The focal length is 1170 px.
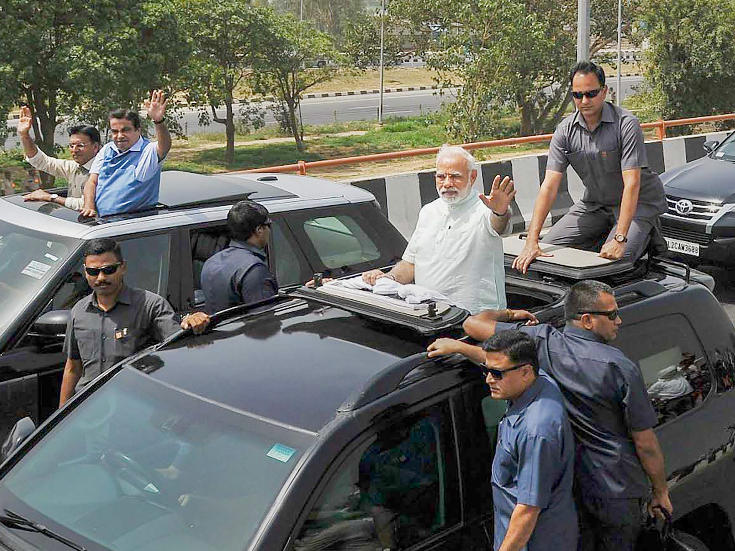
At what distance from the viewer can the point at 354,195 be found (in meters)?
7.42

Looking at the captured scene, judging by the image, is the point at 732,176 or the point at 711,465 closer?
the point at 711,465

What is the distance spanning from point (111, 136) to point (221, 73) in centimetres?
1924

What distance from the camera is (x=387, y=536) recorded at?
153 inches

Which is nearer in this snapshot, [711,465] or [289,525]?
[289,525]

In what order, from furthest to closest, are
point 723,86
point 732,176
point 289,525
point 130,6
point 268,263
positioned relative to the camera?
point 723,86 > point 130,6 > point 732,176 > point 268,263 > point 289,525

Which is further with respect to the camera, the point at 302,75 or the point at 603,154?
the point at 302,75

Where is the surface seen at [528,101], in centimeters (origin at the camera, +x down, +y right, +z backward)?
(-409, 379, -2773)

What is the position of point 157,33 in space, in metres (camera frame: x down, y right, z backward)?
(-4.67, -4.04, -22.59)

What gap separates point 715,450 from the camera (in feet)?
16.6

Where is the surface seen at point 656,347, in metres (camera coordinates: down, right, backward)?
(0.31, 1.24, -5.05)

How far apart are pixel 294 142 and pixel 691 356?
27305mm

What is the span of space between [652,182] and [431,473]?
3413 mm

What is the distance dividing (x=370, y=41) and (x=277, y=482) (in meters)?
37.0

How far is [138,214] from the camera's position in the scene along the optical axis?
660 centimetres

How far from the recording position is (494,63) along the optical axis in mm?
24973

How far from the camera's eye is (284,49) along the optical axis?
89.0ft

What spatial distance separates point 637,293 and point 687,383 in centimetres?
44

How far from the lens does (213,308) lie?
618 centimetres

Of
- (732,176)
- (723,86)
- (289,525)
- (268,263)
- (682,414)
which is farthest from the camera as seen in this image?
(723,86)

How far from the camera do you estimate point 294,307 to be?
495cm

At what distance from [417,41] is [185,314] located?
31283 mm

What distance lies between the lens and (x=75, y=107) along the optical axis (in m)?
22.0
